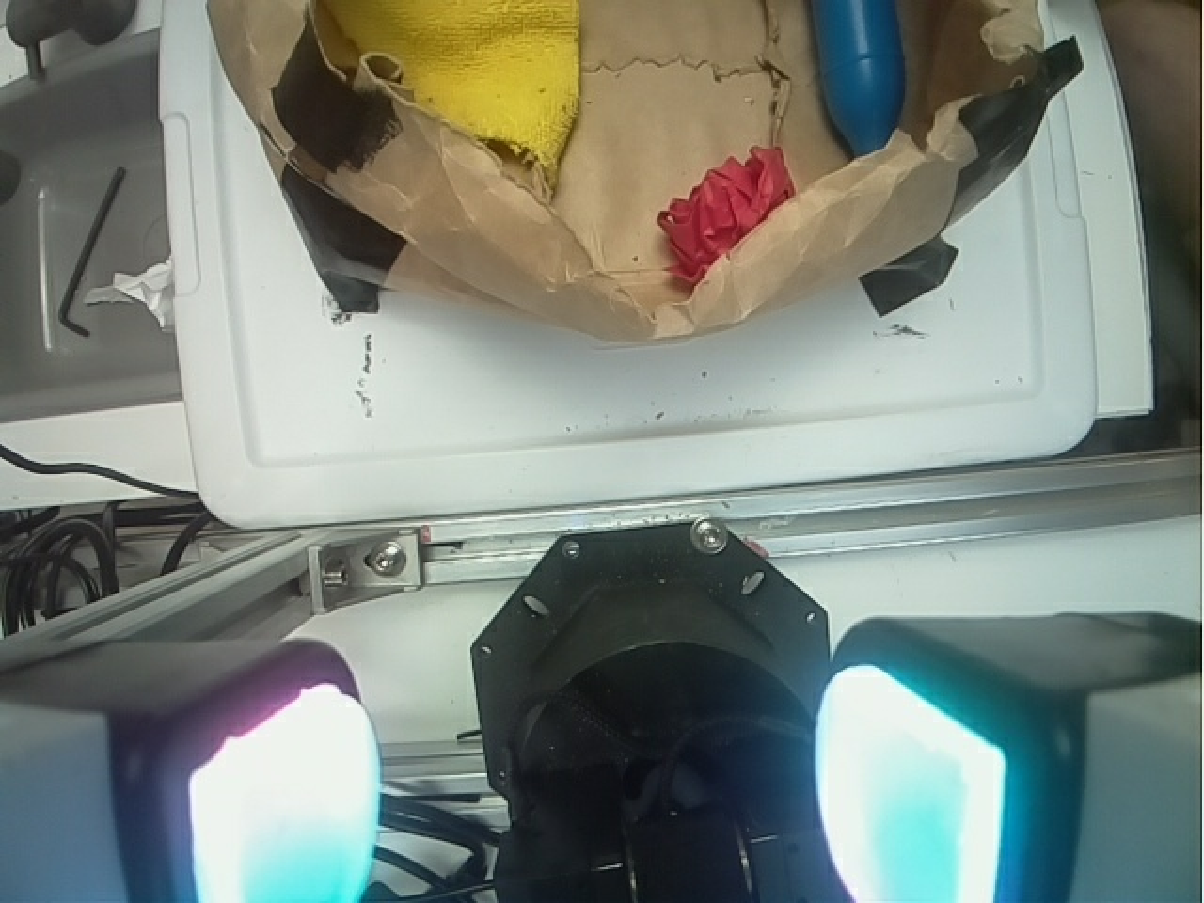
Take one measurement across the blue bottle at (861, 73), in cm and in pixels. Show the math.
Real size ≈ 3.1 cm
Edges: (822, 80), (904, 67)
Apparent size = √((904 - 822)² + (80 - 67)²) = 83 px
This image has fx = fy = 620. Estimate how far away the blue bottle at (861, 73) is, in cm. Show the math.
Depth = focal length × real size / apparent size = 620 × 3.1 / 83 = 23.2 cm
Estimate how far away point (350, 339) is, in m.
0.263
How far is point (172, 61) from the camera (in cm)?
25.4
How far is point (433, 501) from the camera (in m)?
0.267
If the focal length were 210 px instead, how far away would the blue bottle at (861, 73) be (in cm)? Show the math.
Depth = focal length × real size / apparent size = 210 × 3.1 / 83 = 7.8 cm
